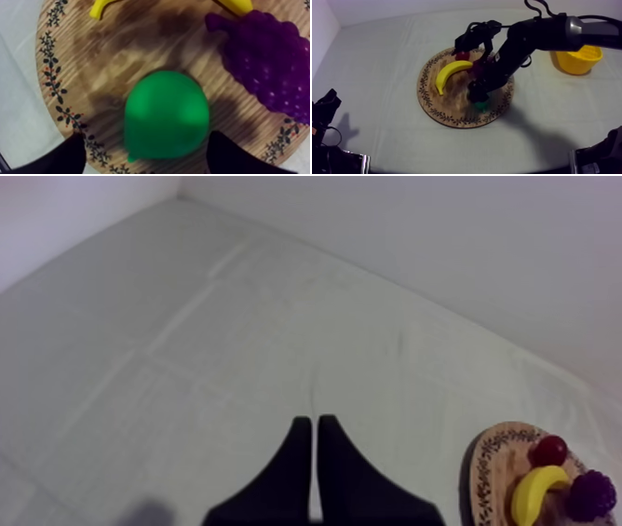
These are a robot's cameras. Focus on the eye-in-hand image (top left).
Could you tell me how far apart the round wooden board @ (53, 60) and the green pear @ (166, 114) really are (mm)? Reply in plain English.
Approximately 133 mm.
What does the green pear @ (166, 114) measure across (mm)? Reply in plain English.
roughly 59 mm
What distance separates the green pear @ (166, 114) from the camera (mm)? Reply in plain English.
Looks like 134 mm.
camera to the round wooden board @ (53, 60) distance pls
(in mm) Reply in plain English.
Around 194 mm.
